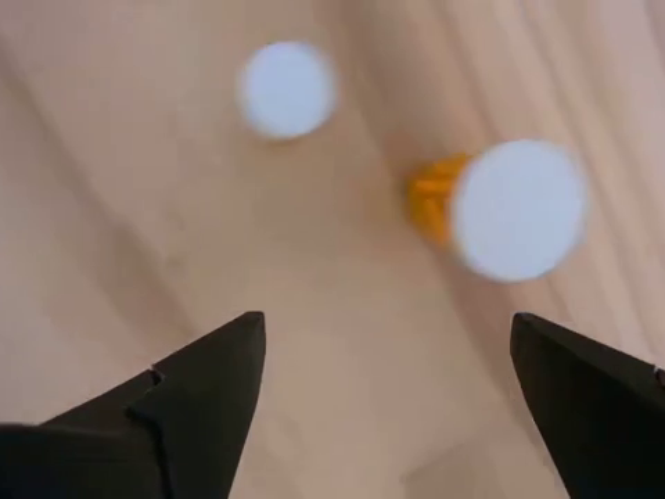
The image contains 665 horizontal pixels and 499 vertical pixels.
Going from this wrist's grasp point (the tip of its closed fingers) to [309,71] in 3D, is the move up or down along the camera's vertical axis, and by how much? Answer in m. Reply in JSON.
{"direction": "up", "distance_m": 0.072}

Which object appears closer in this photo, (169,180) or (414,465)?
(169,180)

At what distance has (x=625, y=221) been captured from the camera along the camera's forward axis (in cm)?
23.1

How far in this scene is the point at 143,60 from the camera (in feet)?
0.603

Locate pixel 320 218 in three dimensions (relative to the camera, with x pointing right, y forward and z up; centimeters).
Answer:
(-0.5, 20.9, 1.4)

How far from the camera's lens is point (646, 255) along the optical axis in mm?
239

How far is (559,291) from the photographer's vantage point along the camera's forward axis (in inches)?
9.23

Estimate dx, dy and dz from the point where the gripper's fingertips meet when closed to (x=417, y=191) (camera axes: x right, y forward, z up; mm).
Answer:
(23, 91, 45)

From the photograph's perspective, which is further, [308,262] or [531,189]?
[308,262]

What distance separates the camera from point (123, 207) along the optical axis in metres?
0.193

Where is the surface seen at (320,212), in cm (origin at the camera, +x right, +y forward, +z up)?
(-0.5, 20.8, 1.7)

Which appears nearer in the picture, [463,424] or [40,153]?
[40,153]

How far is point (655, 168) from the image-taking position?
226mm

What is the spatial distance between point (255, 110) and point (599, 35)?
0.585 feet

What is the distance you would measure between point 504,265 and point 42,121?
0.187 m

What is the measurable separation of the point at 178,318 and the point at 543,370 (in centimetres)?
16.7

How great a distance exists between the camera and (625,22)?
20.6cm

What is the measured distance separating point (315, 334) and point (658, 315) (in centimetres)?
20.0

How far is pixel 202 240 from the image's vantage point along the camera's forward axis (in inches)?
7.99

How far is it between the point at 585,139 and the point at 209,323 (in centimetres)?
20.4

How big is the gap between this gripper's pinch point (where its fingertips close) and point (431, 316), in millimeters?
126

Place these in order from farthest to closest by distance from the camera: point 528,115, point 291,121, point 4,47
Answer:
point 528,115
point 4,47
point 291,121

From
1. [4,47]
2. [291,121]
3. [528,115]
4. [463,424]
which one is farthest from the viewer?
[463,424]

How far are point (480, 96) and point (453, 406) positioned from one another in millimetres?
162

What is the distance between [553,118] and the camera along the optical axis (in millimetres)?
211

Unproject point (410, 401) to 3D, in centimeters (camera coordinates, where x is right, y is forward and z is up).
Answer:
(4.2, 23.7, -8.1)

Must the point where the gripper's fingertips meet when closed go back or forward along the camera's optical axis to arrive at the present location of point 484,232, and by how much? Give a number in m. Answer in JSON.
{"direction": "forward", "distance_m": 0.033}
